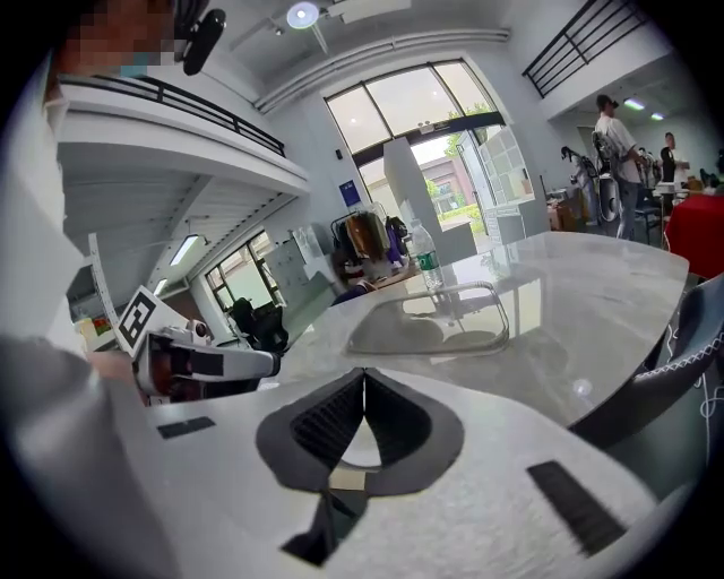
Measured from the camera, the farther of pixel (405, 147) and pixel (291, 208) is pixel (291, 208).
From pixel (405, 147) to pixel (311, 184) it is 2.28 m.
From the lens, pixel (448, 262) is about 1.87 m away.
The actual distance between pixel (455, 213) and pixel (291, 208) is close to 3.74 m.
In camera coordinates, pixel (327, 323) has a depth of 0.64 m.
